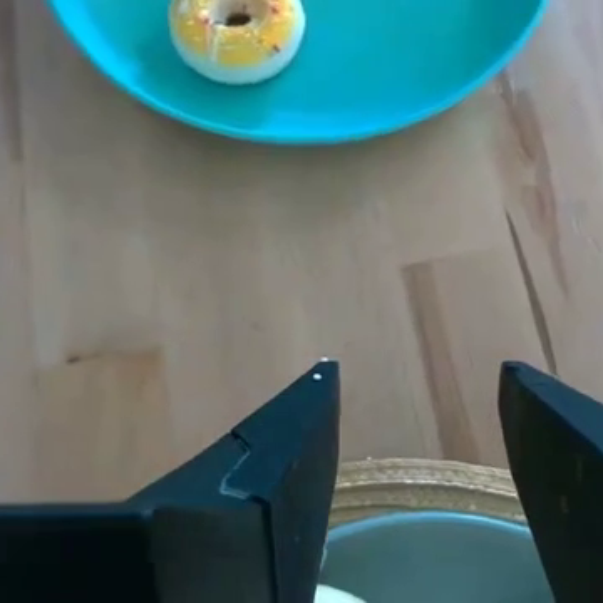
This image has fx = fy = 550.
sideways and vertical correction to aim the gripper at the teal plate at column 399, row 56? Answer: Left 0.003m, up 0.070m
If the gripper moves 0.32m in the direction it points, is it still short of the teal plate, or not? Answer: No
